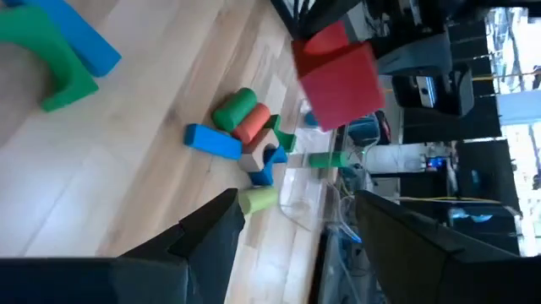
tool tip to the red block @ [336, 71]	56 mm
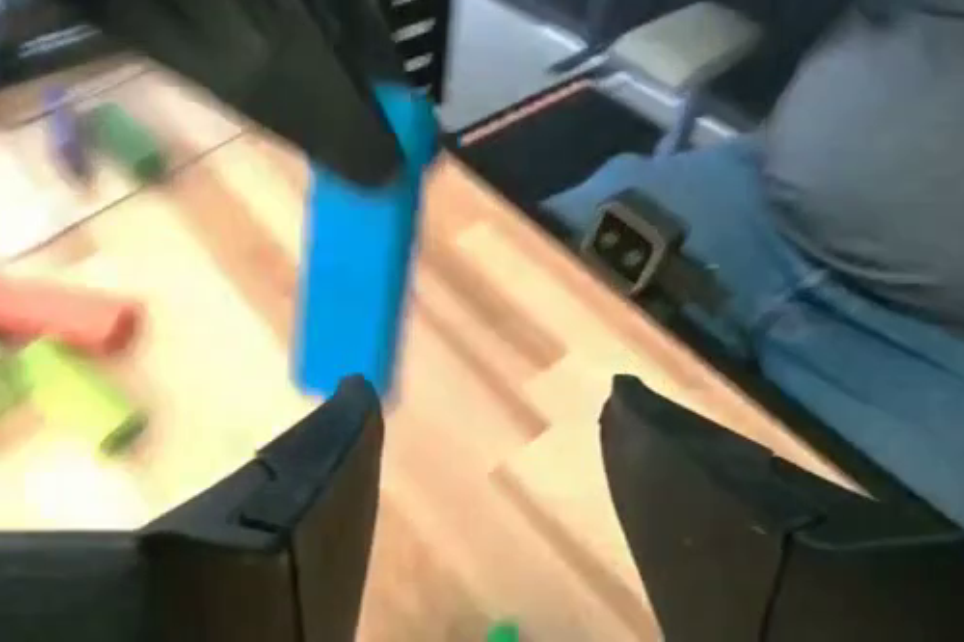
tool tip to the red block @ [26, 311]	316 mm
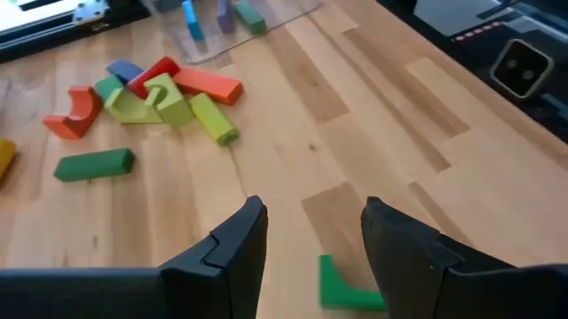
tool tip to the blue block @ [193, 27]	396 mm
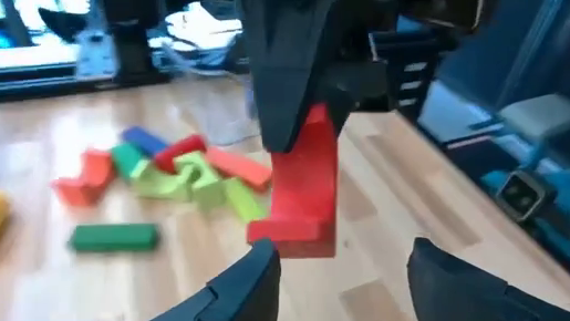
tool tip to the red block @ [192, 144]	358 mm
